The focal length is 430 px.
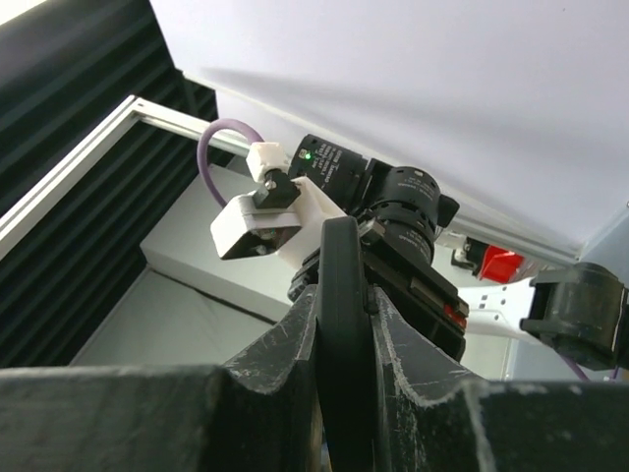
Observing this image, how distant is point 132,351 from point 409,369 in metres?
3.356

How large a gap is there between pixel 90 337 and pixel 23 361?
1.544 ft

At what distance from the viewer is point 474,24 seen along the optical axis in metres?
0.543

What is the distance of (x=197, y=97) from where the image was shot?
3.098 m

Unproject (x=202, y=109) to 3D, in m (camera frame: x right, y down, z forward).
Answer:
(-0.809, -0.924, 3.209)

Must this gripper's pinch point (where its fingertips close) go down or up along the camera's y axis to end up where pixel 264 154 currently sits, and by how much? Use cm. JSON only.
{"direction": "up", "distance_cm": 7.4}

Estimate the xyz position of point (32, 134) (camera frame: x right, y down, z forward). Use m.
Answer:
(-1.361, -0.493, 2.182)

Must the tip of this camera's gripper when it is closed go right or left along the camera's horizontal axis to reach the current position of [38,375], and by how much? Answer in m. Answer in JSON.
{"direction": "left", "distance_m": 0.034}

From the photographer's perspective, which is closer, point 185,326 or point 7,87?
point 7,87

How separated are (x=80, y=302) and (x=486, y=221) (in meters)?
2.877

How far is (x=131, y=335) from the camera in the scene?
314.2cm

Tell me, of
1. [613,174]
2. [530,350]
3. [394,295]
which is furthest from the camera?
[530,350]

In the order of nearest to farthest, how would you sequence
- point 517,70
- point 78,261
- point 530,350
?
point 517,70 < point 530,350 < point 78,261

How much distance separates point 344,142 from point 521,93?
377 mm

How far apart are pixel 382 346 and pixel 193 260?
3132 millimetres

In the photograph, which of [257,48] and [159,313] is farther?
[159,313]

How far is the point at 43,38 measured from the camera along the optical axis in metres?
2.042

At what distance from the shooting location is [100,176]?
8.804ft

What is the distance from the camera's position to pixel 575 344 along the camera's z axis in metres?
0.367

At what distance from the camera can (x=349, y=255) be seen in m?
0.126

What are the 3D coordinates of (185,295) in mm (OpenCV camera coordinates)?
(-963, 448, 3291)

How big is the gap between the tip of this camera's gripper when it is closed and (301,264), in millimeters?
136

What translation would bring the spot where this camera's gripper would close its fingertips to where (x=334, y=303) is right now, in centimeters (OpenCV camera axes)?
(-0.5, -1.0, -3.0)

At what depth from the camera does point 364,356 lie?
0.111 metres

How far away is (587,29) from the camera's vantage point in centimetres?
47.5

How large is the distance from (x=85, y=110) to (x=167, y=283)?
141.5cm

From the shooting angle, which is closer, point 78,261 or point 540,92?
point 540,92
